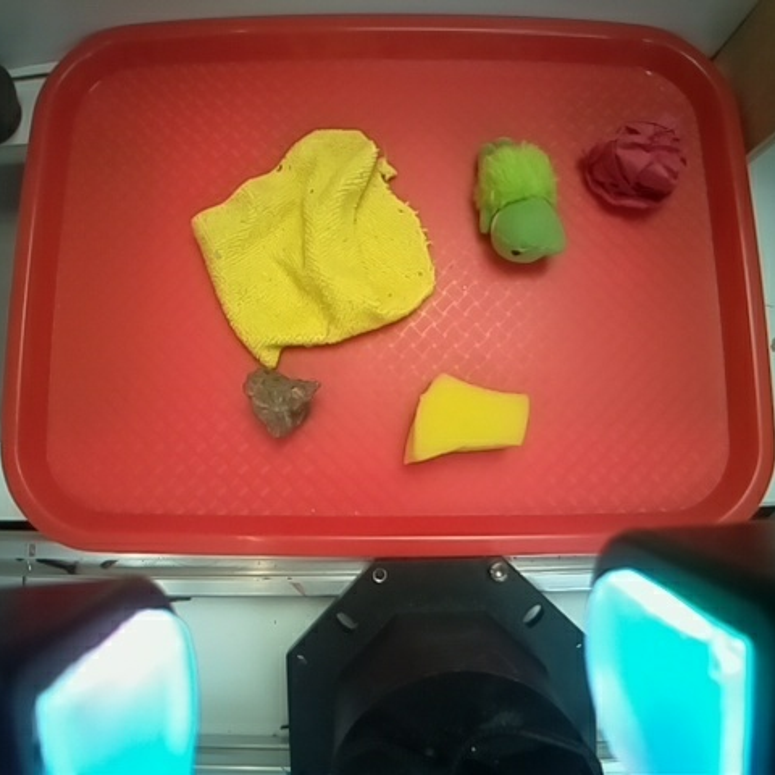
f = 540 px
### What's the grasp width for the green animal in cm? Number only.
4.1

